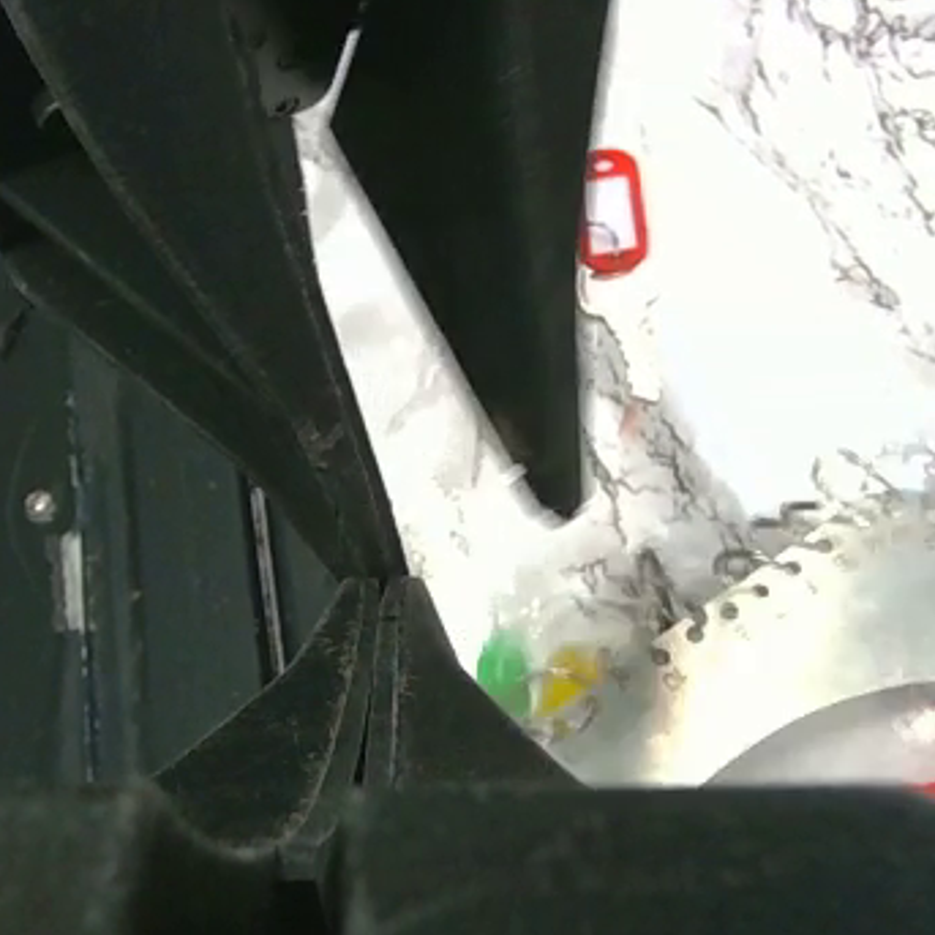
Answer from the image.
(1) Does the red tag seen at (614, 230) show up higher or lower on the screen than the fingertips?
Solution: Higher
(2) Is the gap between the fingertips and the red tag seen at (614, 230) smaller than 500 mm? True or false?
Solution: True
